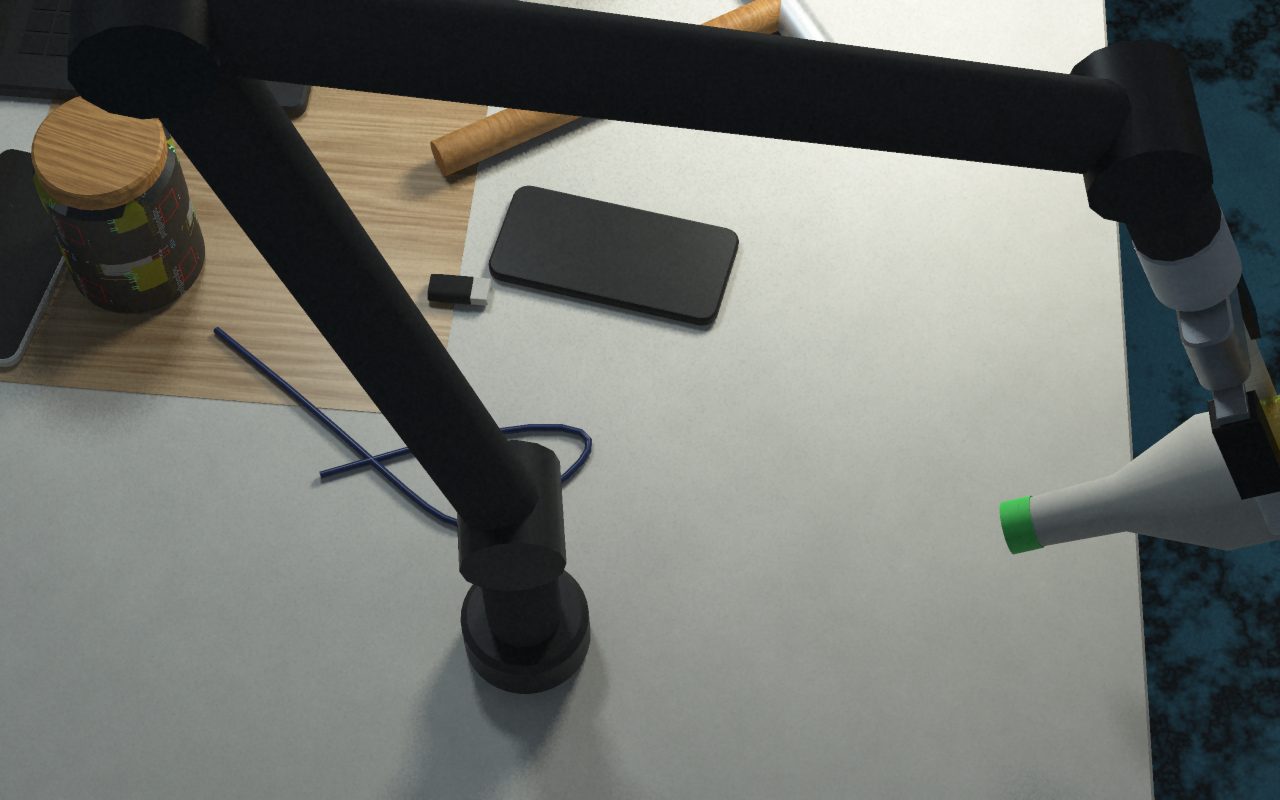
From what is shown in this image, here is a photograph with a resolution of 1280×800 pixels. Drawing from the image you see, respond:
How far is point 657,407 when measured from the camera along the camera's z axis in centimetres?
151.2

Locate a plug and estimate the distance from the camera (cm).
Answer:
(459, 289), 154.7 cm

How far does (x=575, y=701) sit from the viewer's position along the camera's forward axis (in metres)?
1.414

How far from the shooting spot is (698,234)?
5.141 ft

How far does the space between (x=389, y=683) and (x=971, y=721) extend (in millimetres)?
339

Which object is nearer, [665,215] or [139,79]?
[139,79]

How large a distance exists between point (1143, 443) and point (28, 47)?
127.5 centimetres

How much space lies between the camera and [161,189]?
146.8 centimetres

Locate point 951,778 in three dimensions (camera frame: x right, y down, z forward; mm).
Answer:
(178, 216, 1385)

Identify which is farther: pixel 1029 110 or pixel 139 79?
pixel 1029 110

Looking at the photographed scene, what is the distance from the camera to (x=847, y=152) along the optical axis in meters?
1.607

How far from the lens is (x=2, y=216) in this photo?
5.199 ft

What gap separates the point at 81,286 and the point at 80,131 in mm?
118

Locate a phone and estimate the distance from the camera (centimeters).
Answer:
(614, 255), 156.0 centimeters

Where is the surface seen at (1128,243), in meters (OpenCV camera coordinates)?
(0.522, -0.167, 2.600)

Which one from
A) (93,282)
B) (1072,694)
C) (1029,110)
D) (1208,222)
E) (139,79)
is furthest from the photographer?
(93,282)

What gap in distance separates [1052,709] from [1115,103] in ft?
1.497

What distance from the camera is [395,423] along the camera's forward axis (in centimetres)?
117.1

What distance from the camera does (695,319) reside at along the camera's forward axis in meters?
1.536
